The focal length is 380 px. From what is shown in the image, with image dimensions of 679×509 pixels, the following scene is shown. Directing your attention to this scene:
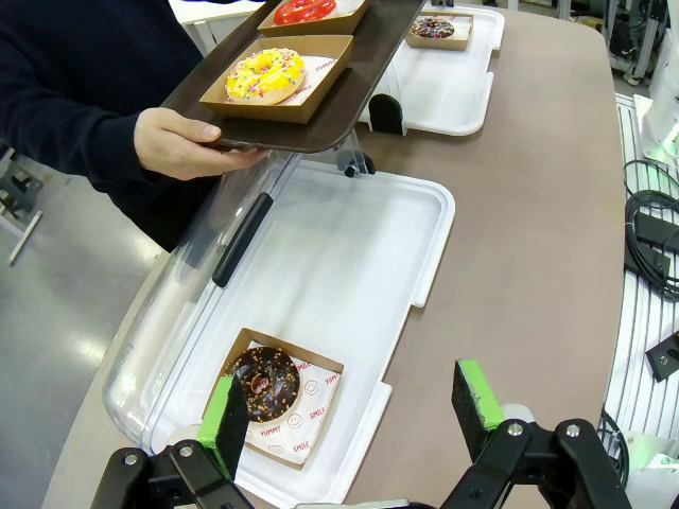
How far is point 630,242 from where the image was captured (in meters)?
0.554

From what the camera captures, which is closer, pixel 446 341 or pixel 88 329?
pixel 446 341

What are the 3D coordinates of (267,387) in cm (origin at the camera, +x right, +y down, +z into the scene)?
(-8.1, 14.7, 42.1)

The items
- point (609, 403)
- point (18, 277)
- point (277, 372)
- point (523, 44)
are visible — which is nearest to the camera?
point (277, 372)

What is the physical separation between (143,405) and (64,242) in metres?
2.419

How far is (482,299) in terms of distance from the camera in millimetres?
451

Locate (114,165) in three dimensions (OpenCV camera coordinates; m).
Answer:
(-0.261, -0.109, 0.385)

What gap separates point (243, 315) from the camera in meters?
0.506

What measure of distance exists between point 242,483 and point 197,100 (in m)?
0.468

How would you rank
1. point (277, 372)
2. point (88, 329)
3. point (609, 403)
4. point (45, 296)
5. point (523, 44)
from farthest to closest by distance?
point (45, 296), point (88, 329), point (523, 44), point (609, 403), point (277, 372)

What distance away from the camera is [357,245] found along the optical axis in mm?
521

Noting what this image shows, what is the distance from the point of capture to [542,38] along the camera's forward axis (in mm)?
674

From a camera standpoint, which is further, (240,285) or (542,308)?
(240,285)

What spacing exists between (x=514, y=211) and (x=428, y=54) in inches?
16.22

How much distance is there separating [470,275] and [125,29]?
2.091 ft

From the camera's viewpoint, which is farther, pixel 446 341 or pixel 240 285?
pixel 240 285

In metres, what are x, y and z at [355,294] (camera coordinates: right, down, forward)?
(0.022, 0.044, 0.487)

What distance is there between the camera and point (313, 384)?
436 millimetres

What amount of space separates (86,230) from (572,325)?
8.218 feet

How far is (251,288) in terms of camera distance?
523mm

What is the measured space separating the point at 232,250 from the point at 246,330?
0.562ft

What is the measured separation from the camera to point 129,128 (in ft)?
1.201

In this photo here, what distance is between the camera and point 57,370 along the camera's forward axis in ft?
5.285
